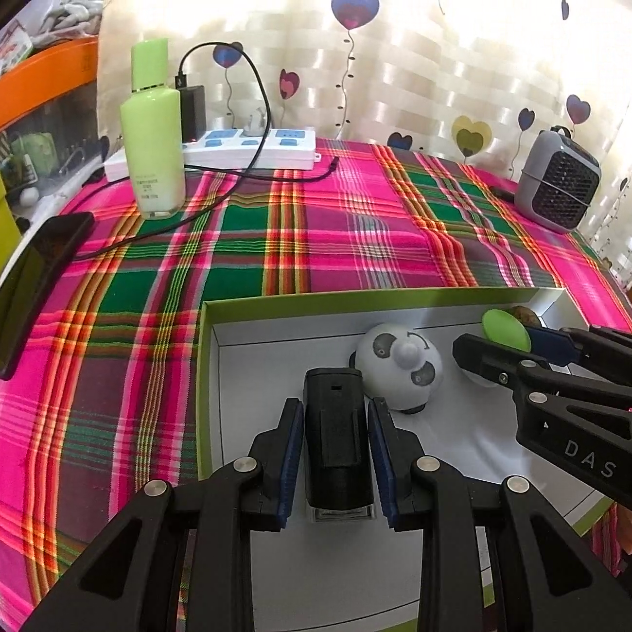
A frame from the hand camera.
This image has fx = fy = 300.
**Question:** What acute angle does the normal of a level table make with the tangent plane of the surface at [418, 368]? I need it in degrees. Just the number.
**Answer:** 67

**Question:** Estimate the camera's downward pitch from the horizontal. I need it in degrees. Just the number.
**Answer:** 51

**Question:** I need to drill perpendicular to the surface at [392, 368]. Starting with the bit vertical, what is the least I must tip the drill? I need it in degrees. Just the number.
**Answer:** 31

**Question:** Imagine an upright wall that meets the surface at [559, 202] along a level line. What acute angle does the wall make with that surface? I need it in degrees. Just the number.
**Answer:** 6

